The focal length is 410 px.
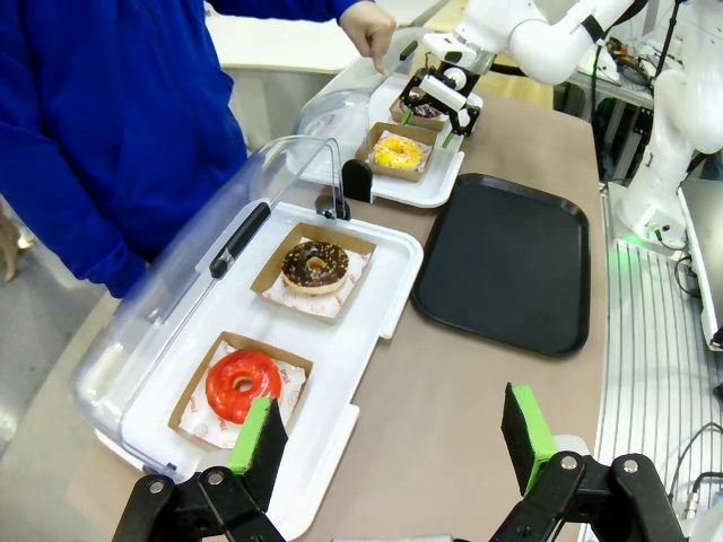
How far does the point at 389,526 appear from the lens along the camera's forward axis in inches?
15.02

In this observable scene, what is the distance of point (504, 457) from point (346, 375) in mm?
216

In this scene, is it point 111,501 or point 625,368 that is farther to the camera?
point 625,368

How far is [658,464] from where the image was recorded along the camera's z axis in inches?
18.98

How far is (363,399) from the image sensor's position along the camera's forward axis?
18.78 inches

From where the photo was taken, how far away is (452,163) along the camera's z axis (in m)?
0.73

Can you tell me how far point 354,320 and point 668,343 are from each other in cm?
60.9

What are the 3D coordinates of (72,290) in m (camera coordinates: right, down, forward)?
(-1.469, 0.069, 1.726)

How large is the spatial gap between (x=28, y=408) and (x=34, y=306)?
0.59 metres

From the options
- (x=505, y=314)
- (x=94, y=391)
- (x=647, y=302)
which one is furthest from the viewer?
(x=647, y=302)

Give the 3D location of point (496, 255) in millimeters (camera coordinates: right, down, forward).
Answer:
(212, -34, 619)

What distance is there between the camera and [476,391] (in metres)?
0.48

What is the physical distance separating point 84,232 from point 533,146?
872 millimetres

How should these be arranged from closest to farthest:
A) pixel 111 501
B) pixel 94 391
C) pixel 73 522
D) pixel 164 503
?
pixel 164 503 → pixel 94 391 → pixel 111 501 → pixel 73 522

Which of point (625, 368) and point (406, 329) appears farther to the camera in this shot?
point (625, 368)

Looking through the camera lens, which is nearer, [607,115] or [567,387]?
[567,387]

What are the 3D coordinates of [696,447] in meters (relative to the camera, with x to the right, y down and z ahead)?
(0.580, 0.295, 0.489)

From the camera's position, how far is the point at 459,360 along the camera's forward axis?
1.667 feet

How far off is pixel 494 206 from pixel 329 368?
1.351ft

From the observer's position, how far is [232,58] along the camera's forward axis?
1211mm

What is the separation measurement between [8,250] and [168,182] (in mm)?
2136

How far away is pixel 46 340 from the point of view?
1556mm

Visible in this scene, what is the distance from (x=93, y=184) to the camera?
48.8 centimetres
